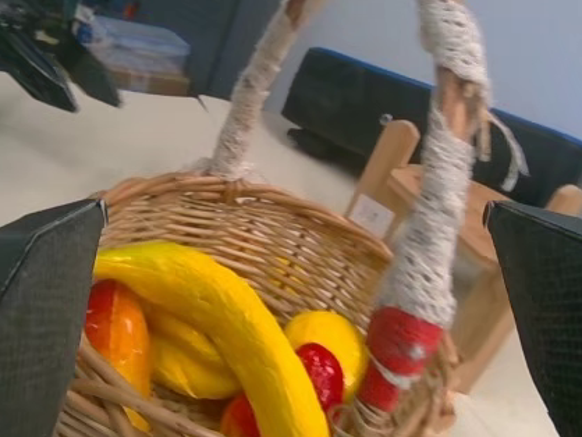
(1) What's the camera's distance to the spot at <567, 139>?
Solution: 23.4 in
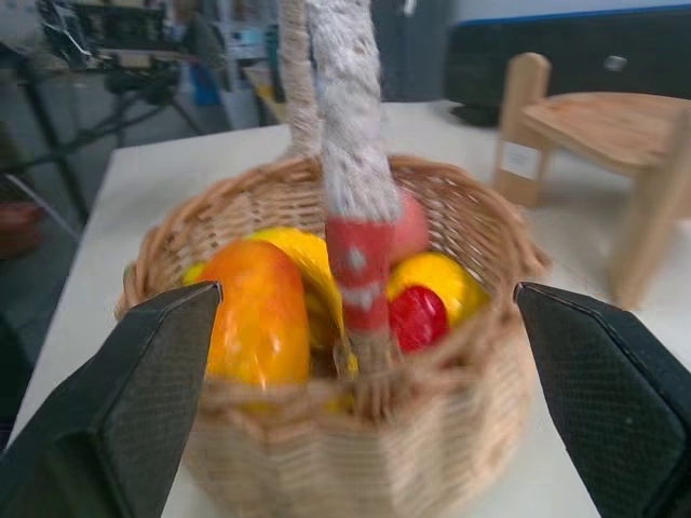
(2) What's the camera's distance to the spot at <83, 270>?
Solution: 14.8 in
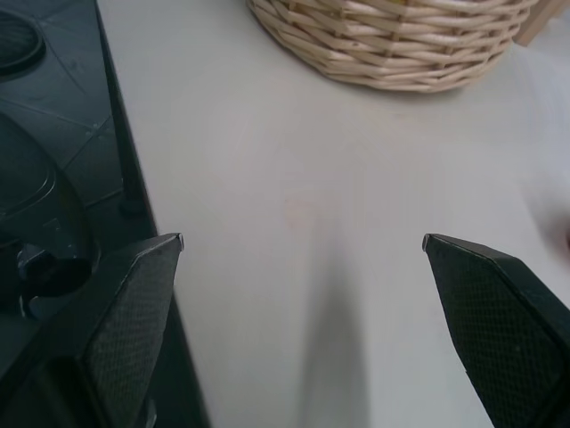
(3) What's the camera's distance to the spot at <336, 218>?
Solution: 6.3 in
